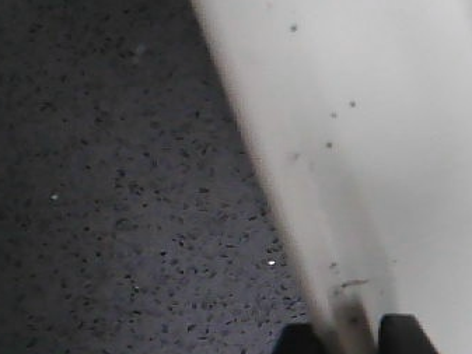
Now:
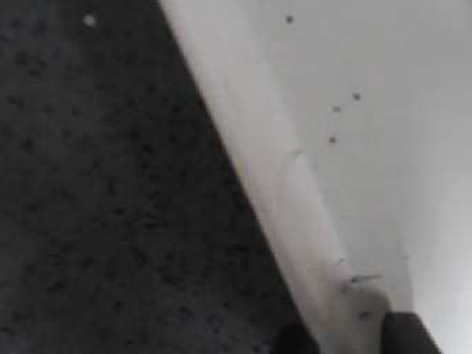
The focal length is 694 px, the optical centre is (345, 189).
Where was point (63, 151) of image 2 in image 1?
[37, 266]
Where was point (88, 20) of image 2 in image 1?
[54, 197]
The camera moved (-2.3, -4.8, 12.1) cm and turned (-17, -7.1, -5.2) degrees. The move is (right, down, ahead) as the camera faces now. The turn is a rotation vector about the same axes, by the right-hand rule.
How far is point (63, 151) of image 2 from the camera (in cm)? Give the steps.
In image 1: (37, 266)
Lens distortion: small
Without the rotation = (37, 266) rotated by (17, 7.1, 5.2) degrees = (135, 36)
Parallax in y = 36 − 151 = -115 px
Pixels from centre = 36 − 189 = -153 px
Depth = (focal length × move down − pixels from centre × move ahead) / parallax = (694 × (-4.8) − (-153) × 12.1) / (-115) = (-3331.2 − (-1851.3)) / (-115) = -1479.9 / (-115) = 12.9 cm
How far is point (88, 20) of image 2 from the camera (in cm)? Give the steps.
In image 1: (54, 197)
Lens distortion: small
Without the rotation = (54, 197) rotated by (17, 7.1, 5.2) degrees = (150, -33)
Parallax in x = 150 − 88 = 62 px
Pixels from centre = 150 − 345 = -195 px
Depth = (focal length × move right − pixels from centre × move ahead) / parallax = (694 × (-2.3) − (-195) × 12.1) / 62 = (-1596.2 − (-2359.5)) / 62 = 763.3 / 62 = 12.3 cm
